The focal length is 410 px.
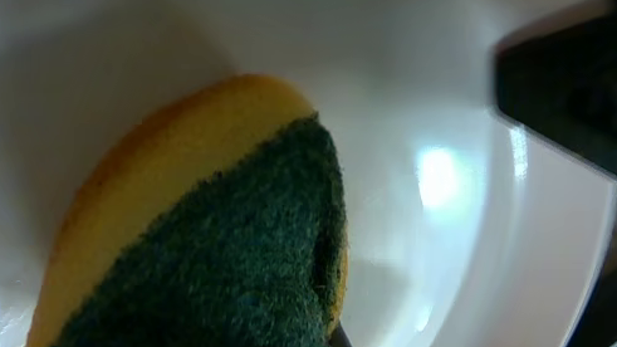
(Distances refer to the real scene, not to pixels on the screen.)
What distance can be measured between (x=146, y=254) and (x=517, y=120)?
0.265 ft

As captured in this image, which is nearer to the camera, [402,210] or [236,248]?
[236,248]

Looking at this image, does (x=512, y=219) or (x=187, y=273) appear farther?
(x=512, y=219)

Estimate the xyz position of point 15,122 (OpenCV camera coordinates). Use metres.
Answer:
(-0.045, -0.008, 0.062)

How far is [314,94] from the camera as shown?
0.082m

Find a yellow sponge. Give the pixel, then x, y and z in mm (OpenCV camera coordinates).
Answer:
[215,253], at (-14, 12, 60)

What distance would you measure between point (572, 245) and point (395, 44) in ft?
0.295

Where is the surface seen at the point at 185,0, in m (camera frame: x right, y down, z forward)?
(-0.020, -0.028, 0.066)

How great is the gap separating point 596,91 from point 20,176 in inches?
3.99

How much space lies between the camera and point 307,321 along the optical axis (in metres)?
0.066

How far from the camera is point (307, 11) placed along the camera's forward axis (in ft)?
0.243

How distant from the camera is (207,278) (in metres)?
0.060

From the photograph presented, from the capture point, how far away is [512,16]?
9.0cm

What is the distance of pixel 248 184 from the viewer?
0.064 meters

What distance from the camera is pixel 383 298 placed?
10.8 cm

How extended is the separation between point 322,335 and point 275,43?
52mm

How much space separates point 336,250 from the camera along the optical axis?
0.070 m

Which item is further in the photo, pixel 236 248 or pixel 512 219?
pixel 512 219
